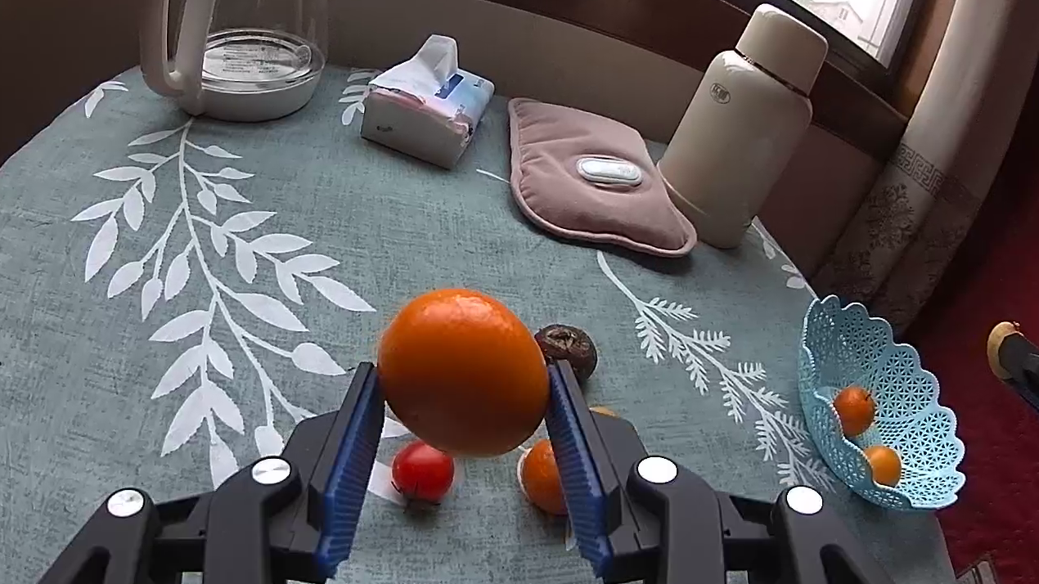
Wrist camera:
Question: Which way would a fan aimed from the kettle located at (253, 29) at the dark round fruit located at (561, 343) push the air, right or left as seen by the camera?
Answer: Right.

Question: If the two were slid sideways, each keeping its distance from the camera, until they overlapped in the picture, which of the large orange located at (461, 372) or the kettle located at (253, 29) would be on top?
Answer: The large orange.

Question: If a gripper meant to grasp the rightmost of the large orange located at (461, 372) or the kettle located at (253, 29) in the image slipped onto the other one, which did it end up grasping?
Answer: The kettle.

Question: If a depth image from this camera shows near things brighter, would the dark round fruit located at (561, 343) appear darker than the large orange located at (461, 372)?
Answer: Yes.

